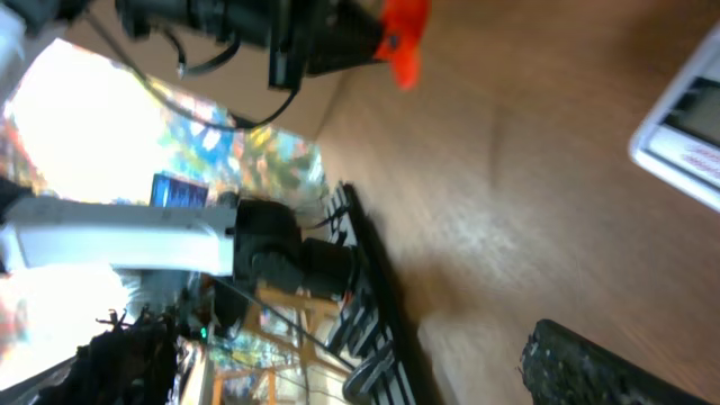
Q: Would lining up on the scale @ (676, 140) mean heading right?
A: yes
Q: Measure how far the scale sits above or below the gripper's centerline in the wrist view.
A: up 26 millimetres
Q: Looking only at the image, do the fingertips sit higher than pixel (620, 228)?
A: no
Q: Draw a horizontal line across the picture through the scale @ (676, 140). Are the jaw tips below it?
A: yes
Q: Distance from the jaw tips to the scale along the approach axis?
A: 100 millimetres
